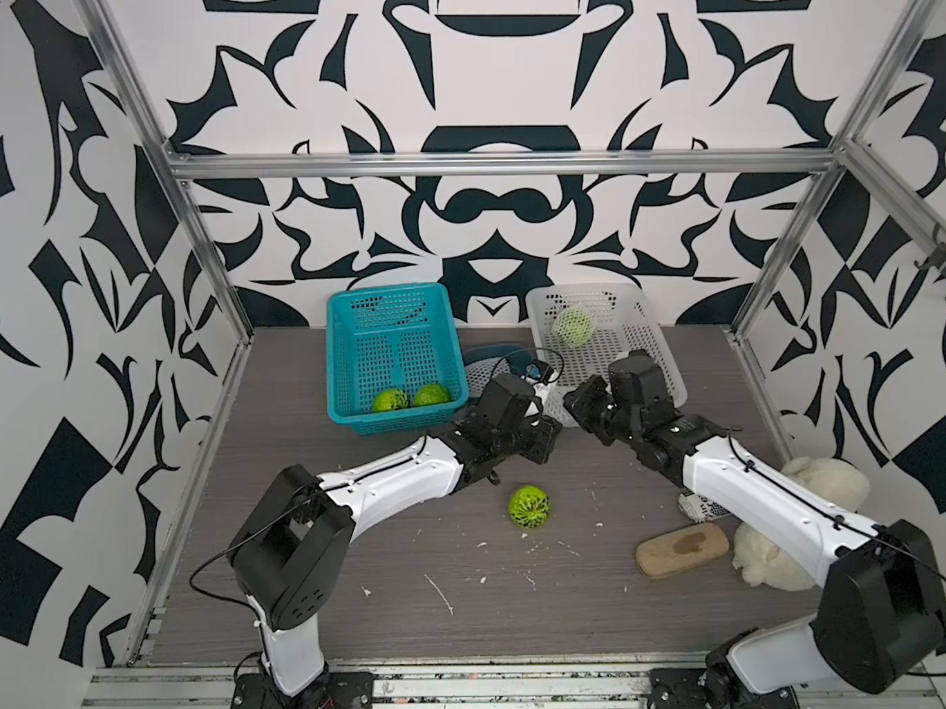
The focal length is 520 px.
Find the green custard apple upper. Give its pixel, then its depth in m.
(528, 508), 0.880 m
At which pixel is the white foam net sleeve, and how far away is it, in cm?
(573, 325), 112.8 cm
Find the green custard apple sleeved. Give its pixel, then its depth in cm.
(573, 327), 113.1 cm
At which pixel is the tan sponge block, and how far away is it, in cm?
(658, 555), 86.1 cm
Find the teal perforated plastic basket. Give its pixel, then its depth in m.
(380, 338), 1.201 m
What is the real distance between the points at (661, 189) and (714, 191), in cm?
10.6
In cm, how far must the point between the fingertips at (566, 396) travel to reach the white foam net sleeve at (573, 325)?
30.5
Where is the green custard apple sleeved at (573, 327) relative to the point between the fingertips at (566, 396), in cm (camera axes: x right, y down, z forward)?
6.4, -14.1, 26.4
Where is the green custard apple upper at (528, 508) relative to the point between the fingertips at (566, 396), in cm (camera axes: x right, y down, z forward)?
-6.0, 18.8, 1.3
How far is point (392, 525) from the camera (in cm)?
92.8
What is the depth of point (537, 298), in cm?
116.5
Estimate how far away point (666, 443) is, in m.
0.610
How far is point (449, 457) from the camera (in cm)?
61.5
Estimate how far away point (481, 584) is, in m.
0.866
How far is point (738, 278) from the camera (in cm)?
117.1
